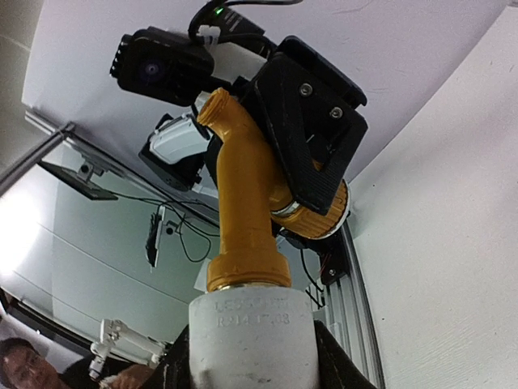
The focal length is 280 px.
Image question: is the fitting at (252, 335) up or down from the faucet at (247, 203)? Down.
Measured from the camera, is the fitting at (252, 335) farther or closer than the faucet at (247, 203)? Closer.
